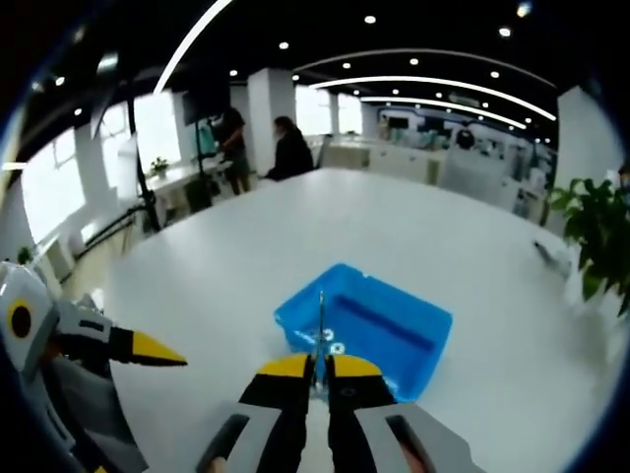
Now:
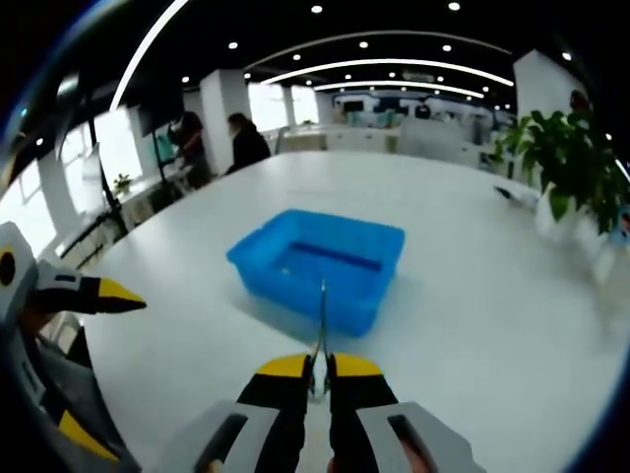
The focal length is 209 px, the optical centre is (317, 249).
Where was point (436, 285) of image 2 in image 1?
[465, 364]
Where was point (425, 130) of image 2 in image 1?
[468, 162]
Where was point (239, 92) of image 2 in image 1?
[286, 93]
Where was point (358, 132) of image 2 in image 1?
[402, 152]
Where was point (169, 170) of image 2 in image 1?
[208, 163]
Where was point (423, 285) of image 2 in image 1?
[455, 363]
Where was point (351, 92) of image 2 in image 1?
[397, 107]
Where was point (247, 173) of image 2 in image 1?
[289, 187]
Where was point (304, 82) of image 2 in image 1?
[352, 91]
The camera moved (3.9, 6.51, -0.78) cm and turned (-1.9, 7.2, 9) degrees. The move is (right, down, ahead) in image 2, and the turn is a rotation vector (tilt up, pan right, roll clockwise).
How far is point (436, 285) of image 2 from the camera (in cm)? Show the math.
Same point in image 1: (465, 364)
Lens distortion: too large to triangulate
Depth by eye ≈ 21.7 cm
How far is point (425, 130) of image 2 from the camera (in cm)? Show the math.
Same point in image 1: (468, 162)
Lens distortion: too large to triangulate
Depth by eye ≈ 115.9 cm
